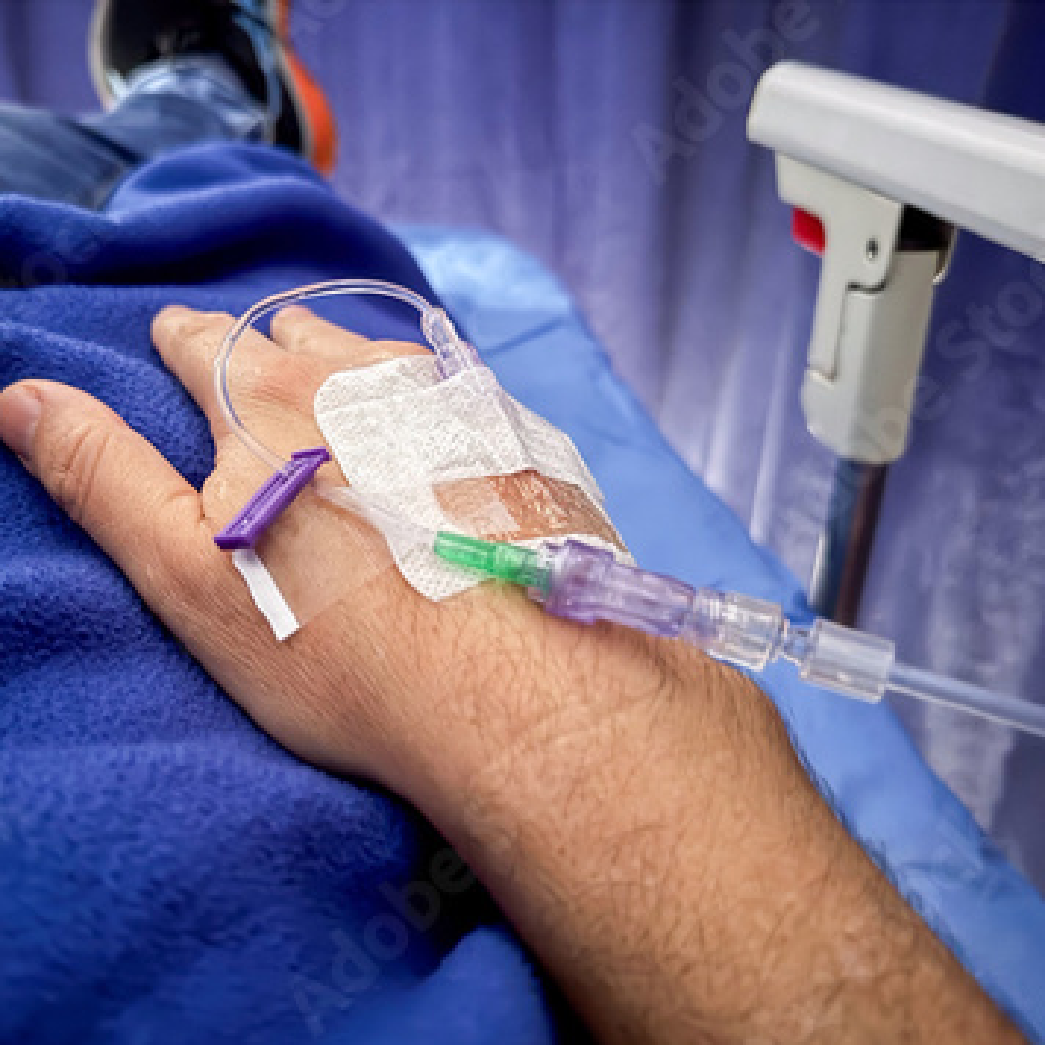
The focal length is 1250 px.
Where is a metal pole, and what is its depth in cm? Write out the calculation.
Pixel: (846, 541)
Edges: (832, 617), (861, 465)
Size in the image = √((861 - 832)² + (617 - 465)²) = 155 px
Physical size ≈ 7.0 cm
Depth = focal length × physical size / size in the image = 1250 × 7.0 / 155 = 56.5 cm
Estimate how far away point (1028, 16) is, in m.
0.674
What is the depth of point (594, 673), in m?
0.346
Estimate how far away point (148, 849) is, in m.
0.308
